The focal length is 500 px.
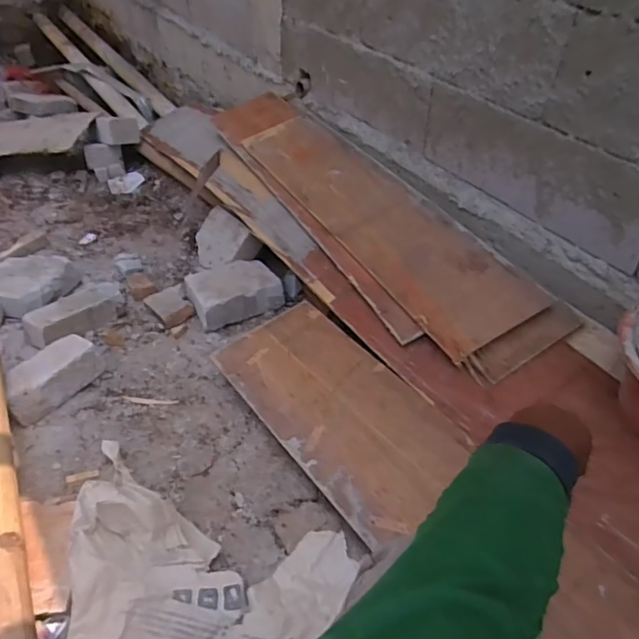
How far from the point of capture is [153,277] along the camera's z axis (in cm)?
145.7

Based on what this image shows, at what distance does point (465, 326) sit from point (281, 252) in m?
0.498

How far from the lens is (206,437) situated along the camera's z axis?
3.189 feet

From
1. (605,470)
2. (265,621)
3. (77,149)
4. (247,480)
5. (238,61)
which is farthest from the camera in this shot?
(77,149)

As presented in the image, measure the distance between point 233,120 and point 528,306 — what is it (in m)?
1.178

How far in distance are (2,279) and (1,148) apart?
39.10 inches

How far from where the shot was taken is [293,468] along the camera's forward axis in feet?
2.940

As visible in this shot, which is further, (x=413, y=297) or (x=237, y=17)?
(x=237, y=17)

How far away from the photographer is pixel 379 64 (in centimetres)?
129.7

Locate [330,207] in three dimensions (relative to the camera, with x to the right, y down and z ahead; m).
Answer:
(0.027, -0.286, 1.273)

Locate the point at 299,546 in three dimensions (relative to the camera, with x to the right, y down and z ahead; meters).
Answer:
(-0.032, 0.360, 0.792)

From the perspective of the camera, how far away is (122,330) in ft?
4.099

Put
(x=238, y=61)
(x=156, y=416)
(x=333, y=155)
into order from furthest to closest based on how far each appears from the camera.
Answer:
(x=238, y=61), (x=333, y=155), (x=156, y=416)

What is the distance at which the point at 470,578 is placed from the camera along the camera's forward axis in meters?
0.260

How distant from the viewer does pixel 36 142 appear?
196.4 cm

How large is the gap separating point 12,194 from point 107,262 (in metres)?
0.758

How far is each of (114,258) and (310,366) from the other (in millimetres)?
821

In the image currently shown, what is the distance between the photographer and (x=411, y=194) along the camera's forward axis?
125.7 centimetres

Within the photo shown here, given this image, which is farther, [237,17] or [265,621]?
[237,17]

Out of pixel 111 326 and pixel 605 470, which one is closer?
pixel 605 470

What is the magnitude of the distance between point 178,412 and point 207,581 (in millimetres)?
358

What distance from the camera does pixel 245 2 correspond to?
1710 millimetres

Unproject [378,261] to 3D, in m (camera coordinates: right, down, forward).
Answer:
(0.135, -0.133, 1.142)
